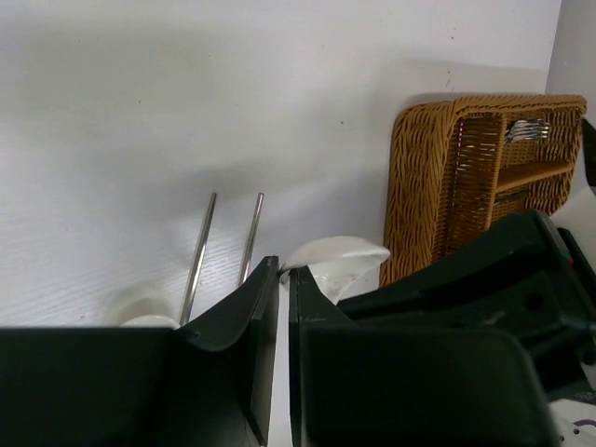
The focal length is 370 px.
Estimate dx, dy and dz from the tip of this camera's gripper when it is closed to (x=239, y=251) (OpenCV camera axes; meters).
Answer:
(-0.039, 0.003, 0.136)

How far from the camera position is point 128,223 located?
228mm

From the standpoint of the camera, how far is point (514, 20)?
465 mm

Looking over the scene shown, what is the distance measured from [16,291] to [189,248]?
3.94 inches

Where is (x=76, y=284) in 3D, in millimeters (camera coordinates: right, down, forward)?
(-132, 34, 217)

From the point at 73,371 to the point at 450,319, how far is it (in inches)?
6.20

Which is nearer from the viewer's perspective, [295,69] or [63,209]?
[63,209]

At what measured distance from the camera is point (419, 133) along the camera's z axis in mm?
338

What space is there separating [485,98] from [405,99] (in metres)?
0.07

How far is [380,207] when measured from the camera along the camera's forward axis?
0.38 metres

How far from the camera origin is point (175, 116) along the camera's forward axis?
0.753ft

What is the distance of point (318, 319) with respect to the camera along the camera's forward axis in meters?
0.09

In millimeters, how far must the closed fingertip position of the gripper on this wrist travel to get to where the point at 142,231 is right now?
127

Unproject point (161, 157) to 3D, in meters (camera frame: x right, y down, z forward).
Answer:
(-0.086, -0.044, 0.230)

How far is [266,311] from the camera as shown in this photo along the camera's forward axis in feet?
0.34

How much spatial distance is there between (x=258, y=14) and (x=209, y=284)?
0.19 meters

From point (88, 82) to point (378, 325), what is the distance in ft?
0.65

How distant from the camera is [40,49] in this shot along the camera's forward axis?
0.18 metres

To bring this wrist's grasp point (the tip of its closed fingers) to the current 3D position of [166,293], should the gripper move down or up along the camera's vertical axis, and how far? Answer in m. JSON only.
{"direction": "down", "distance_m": 0.030}

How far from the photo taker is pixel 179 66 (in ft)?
0.73

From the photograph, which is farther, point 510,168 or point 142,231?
point 510,168

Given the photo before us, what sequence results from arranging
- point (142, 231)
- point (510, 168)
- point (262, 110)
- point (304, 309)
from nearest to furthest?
point (304, 309)
point (142, 231)
point (262, 110)
point (510, 168)

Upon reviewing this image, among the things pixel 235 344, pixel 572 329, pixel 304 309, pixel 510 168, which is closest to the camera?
pixel 235 344

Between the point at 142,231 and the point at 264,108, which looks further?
the point at 264,108

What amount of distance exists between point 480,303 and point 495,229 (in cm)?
3.6

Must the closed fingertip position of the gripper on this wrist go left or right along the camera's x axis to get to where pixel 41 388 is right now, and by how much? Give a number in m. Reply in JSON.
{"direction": "left", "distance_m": 0.016}

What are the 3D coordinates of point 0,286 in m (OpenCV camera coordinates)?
(-0.159, 0.032, 0.193)
